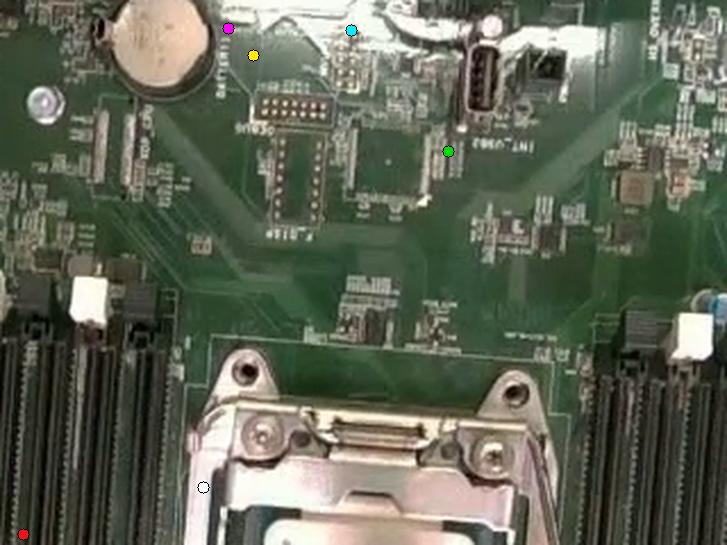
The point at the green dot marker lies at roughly 0.189 meters from the camera.
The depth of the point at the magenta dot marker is 0.189 meters.
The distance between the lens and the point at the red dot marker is 0.180 meters.
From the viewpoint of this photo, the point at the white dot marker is 0.181 meters away.
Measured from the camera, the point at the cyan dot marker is 0.190 meters away.
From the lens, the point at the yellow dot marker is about 0.189 meters away.
